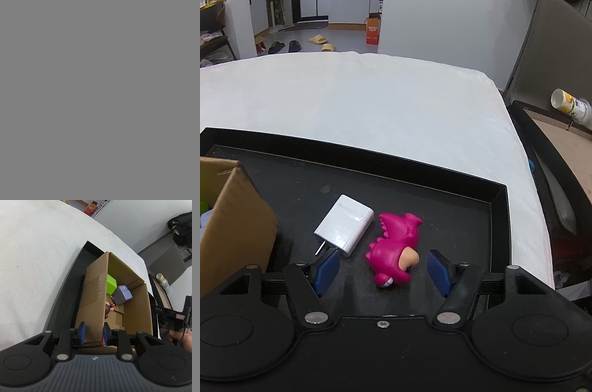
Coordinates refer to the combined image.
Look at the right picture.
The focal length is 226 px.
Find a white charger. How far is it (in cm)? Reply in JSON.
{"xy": [345, 226], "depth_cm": 19.8}
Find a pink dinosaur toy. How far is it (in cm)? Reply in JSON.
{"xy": [395, 250], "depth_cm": 17.8}
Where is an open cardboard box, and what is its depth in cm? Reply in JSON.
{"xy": [235, 223], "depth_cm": 12.4}
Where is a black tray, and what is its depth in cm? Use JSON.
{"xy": [467, 217], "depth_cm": 23.4}
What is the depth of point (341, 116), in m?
0.329
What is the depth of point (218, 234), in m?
0.108
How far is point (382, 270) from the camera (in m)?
0.174
